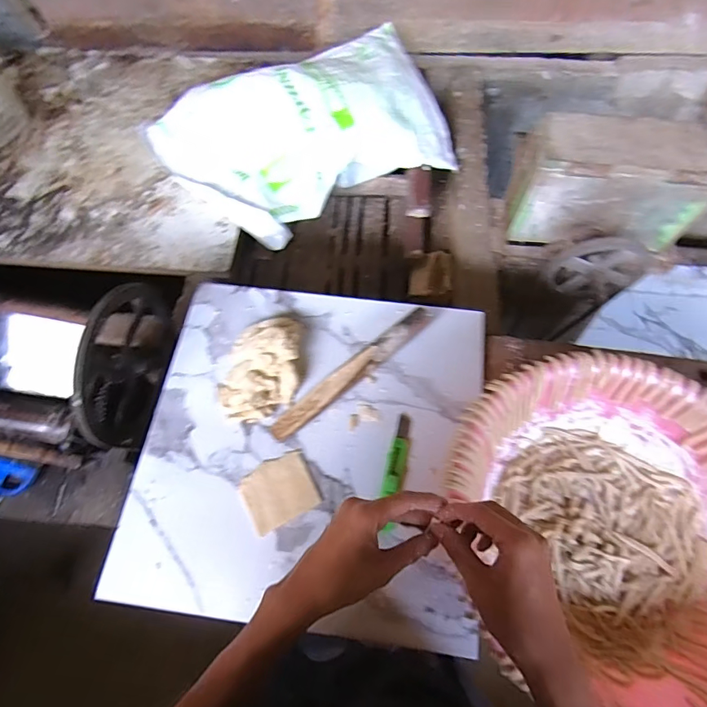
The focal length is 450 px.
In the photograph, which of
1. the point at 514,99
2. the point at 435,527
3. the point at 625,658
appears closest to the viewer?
the point at 435,527

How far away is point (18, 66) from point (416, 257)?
134.6 cm

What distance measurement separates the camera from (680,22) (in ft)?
4.52

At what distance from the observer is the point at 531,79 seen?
1461 mm

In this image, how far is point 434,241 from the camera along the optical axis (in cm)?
136.5

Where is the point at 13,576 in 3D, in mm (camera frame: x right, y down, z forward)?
(-1015, 665, 1348)

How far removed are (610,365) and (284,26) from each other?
1.38 metres

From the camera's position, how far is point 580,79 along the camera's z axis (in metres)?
1.45

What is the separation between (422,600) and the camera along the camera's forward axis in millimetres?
584

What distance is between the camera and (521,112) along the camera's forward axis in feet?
4.97

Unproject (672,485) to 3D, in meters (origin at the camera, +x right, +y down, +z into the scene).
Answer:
(0.450, 0.187, 0.637)

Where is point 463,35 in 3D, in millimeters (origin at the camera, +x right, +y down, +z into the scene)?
(343, -996, 1414)

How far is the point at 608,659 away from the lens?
21.34 inches

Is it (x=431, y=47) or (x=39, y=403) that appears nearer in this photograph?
(x=39, y=403)

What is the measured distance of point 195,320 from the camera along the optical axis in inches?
30.27

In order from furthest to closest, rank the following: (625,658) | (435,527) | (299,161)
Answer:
(299,161)
(625,658)
(435,527)

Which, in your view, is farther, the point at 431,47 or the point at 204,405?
the point at 431,47

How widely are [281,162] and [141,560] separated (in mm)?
875

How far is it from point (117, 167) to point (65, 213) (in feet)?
0.61

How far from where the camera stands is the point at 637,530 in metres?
0.61

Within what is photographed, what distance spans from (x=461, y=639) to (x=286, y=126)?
3.426 feet

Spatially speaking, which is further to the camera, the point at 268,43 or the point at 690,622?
the point at 268,43

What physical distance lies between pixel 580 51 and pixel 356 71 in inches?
33.10
